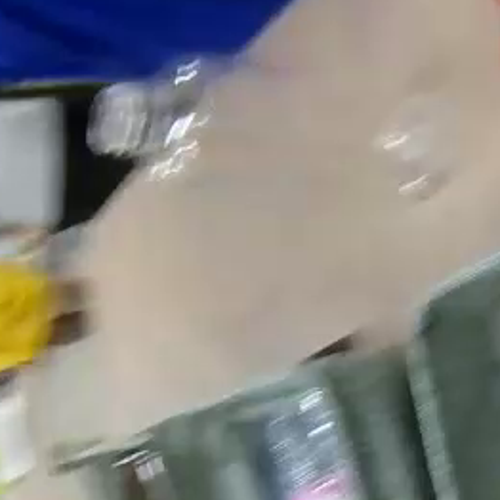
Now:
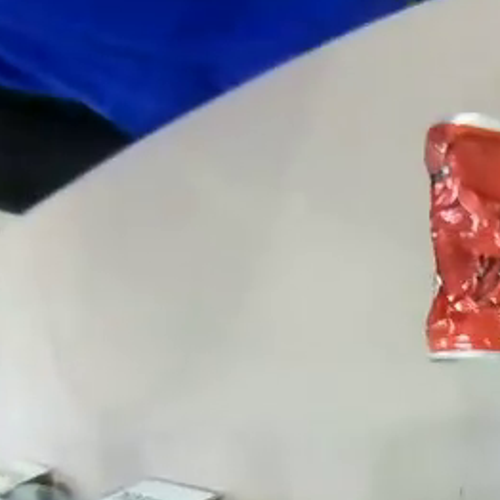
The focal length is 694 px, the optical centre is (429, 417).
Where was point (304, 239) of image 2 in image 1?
[386, 73]
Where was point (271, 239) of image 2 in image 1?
[356, 88]
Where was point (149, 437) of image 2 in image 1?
[274, 318]
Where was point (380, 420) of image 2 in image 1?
[489, 184]
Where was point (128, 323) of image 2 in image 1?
[236, 228]
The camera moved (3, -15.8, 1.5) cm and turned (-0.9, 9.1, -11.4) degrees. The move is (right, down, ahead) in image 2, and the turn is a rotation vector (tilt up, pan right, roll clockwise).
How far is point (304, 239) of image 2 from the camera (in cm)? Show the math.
In image 1: (386, 73)
Lens distortion: too large to triangulate
Depth by eye: about 46.1 cm
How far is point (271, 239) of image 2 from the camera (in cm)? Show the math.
In image 1: (356, 88)
Lens distortion: too large to triangulate
Depth by eye: about 48.3 cm
